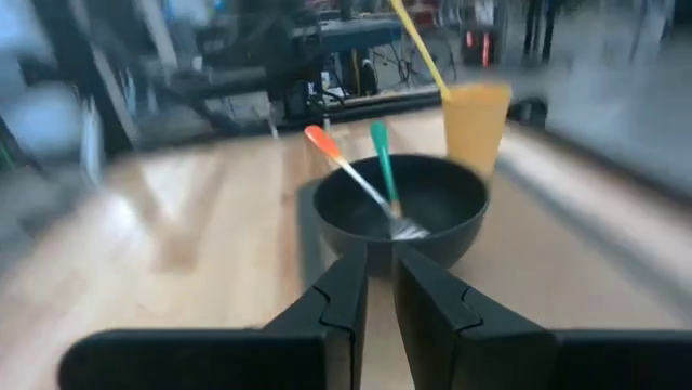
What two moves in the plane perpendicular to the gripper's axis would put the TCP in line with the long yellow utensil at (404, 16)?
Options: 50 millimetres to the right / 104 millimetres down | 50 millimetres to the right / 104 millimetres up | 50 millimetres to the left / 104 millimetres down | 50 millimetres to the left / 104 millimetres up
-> 50 millimetres to the right / 104 millimetres up
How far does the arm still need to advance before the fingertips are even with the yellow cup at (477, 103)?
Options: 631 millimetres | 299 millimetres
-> 299 millimetres
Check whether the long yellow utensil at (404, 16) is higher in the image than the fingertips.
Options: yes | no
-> yes
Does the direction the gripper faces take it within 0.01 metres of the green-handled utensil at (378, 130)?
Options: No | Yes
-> No
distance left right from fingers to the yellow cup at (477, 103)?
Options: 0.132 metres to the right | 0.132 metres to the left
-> 0.132 metres to the right
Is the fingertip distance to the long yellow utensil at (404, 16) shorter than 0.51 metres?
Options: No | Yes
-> Yes
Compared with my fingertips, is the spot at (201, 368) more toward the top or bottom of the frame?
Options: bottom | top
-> bottom
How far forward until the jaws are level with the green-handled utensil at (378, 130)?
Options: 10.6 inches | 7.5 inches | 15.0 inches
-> 10.6 inches
